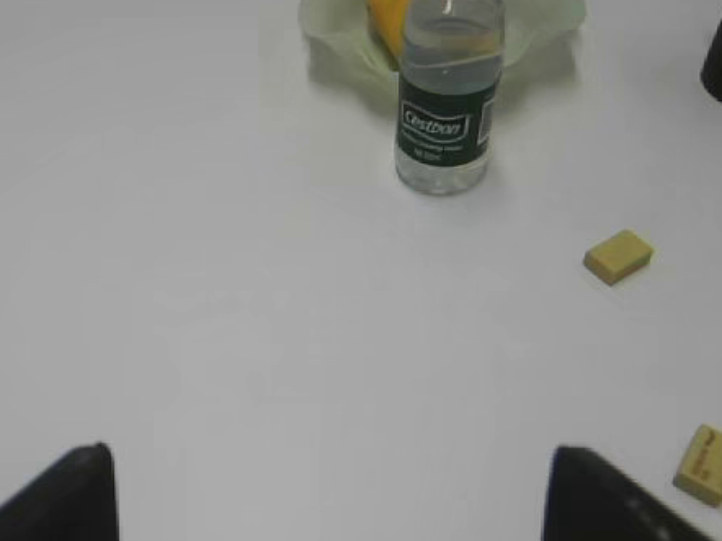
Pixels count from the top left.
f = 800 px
Wiping the photo from its right edge toward its left edge, which gets reached sooner, the yellow eraser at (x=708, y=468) or the bottle at (x=453, y=18)?

the yellow eraser

A stop to keep the yellow eraser from being dragged toward the gripper should go on which side of the yellow eraser, right or left, in the camera's view?

left

Trimming the image upward from its lower edge, which of the yellow eraser or the bottle at (x=453, y=18) is the last to be trimmed off?

the bottle

